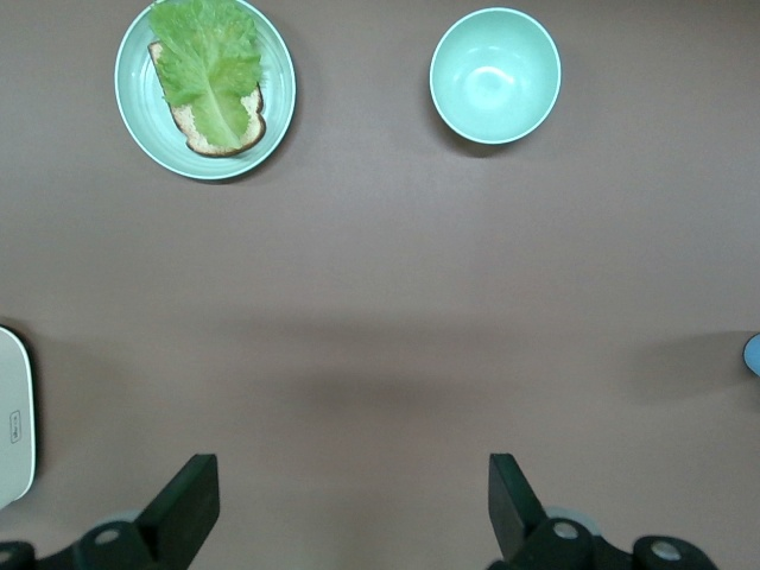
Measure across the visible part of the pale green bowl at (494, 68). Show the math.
Real size ≈ 13.5 cm
Edge pixels: (430, 76), (559, 76)
Apparent size = 559 - 430 = 129 px
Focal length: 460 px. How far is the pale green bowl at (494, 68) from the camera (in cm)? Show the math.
Depth = focal length · real size / apparent size = 460 · 13.5 / 129 = 48.1 cm
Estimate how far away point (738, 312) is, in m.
0.560
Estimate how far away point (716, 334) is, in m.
0.565
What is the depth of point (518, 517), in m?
0.115
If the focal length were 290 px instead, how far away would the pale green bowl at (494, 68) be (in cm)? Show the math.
Depth = focal length · real size / apparent size = 290 · 13.5 / 129 = 30.3 cm
